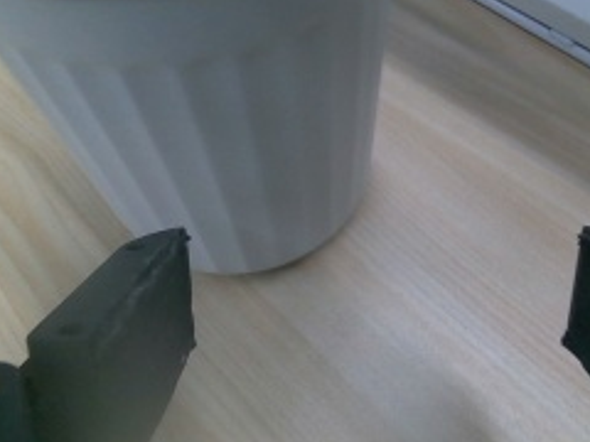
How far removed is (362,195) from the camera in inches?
6.40

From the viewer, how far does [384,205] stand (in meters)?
0.168

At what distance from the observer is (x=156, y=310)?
85 mm

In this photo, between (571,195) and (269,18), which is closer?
(269,18)

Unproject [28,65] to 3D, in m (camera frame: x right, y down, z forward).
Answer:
(-0.042, -0.025, 0.089)

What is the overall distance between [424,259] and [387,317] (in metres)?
0.022

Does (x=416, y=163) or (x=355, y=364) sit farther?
(x=416, y=163)

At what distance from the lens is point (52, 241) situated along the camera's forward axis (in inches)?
6.68

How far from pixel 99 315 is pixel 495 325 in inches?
4.34

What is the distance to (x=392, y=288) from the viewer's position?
0.153m

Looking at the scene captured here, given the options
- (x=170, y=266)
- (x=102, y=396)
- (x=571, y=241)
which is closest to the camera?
(x=102, y=396)

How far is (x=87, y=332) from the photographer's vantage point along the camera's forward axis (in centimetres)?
6.8

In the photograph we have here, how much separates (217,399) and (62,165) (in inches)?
3.84

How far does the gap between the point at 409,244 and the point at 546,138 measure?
64 millimetres

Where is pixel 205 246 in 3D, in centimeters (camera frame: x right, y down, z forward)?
(-2.2, 0.7, 13.7)

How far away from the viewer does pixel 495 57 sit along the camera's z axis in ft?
0.646

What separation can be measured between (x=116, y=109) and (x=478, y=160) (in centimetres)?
12.2

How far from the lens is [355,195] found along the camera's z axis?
150mm

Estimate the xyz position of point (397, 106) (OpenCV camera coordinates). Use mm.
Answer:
(36, -40, 188)

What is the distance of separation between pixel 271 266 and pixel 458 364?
5.7 cm

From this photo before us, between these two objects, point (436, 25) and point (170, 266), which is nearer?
point (170, 266)

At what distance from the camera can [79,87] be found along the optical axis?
8.8cm

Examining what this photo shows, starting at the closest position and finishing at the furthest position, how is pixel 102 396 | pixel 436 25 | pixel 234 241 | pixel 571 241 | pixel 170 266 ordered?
pixel 102 396
pixel 170 266
pixel 234 241
pixel 571 241
pixel 436 25
